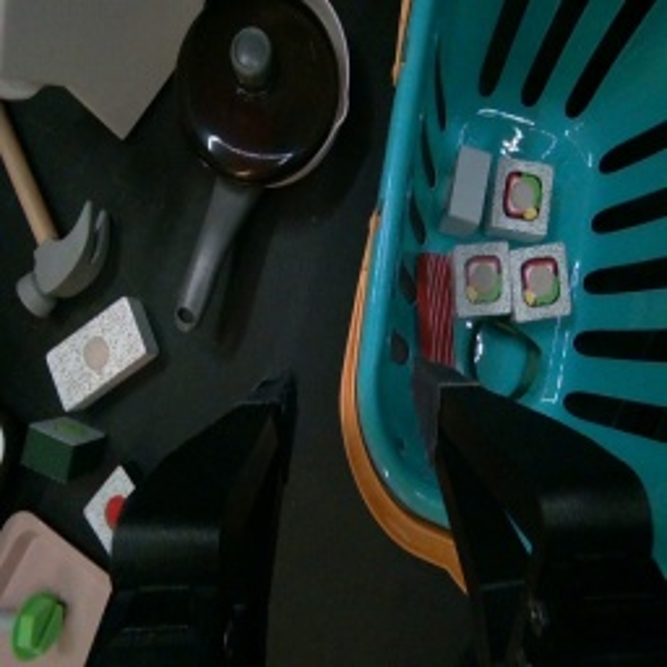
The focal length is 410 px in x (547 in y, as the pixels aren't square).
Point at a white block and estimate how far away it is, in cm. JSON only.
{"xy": [465, 212], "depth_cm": 27.2}
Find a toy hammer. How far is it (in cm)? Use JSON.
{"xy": [63, 267], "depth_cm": 28.9}
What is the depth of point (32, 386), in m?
0.311
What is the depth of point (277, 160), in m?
0.264
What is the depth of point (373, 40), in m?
0.307
